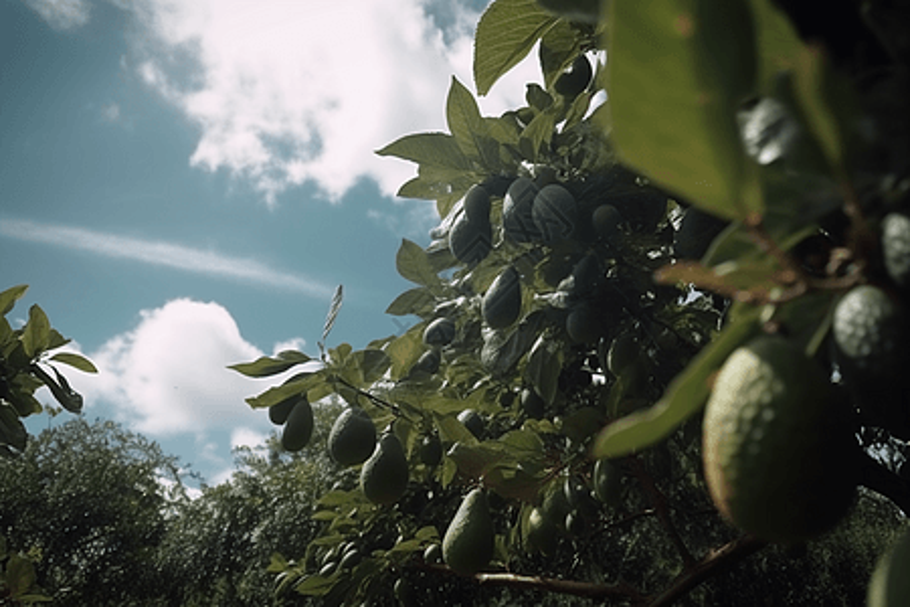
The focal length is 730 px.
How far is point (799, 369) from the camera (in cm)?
36.1
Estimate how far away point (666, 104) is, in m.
0.32
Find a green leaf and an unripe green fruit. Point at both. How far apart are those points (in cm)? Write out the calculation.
Green leaf: at (676, 395), depth: about 35.2 cm
Unripe green fruit: at (777, 444), depth: about 35.4 cm
Difference across the image: about 5.5 cm
Depth difference = 35.4 - 35.2 = 0.2 cm
Total distance = sqrt(difference across the image^2 + depth difference^2) = sqrt(5.5^2 + 0.2^2) = 5.5 cm
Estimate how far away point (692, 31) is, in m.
0.31
